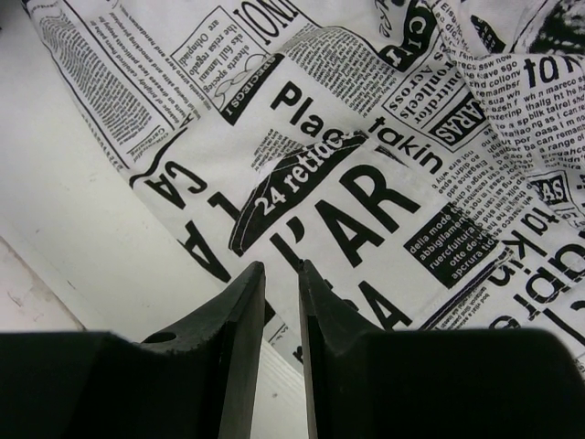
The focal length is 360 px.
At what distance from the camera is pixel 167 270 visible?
0.282 m

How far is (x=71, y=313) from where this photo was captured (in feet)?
0.976

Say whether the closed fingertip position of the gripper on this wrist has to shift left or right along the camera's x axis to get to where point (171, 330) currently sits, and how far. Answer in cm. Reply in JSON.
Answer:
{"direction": "left", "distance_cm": 2.2}

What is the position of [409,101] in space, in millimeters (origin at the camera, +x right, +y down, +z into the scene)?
(69, -71, 214)

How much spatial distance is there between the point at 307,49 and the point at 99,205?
0.206m

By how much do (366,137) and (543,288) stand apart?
143 mm

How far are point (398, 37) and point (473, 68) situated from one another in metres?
0.046

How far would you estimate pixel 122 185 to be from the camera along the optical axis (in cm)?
29.3

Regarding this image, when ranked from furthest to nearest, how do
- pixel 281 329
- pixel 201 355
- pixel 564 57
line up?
pixel 281 329 > pixel 564 57 > pixel 201 355

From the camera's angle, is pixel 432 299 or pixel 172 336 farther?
pixel 432 299

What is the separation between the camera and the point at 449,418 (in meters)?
0.029

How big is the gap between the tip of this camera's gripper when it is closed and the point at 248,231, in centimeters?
11.2

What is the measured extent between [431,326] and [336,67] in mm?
172

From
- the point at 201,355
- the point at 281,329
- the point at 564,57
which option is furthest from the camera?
the point at 281,329

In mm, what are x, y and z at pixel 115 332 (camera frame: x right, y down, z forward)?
(-144, 89, 289)

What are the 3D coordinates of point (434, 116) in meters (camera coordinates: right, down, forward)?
(0.084, -0.063, 0.215)

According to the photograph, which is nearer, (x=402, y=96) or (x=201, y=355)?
(x=201, y=355)

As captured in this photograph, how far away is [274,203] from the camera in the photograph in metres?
0.261

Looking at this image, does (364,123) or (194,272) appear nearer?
(364,123)

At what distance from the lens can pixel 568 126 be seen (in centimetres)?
20.0

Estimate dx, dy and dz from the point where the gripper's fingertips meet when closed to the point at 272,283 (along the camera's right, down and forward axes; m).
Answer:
(-0.010, 0.023, 0.102)

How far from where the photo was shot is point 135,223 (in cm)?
29.0

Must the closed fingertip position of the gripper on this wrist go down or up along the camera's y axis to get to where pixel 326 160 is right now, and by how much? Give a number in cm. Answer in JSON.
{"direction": "up", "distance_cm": 6.2}

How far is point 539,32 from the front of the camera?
0.779 ft

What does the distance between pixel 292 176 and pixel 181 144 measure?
9.2 cm

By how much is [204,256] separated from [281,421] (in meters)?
0.132

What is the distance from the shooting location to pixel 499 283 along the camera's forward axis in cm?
22.3
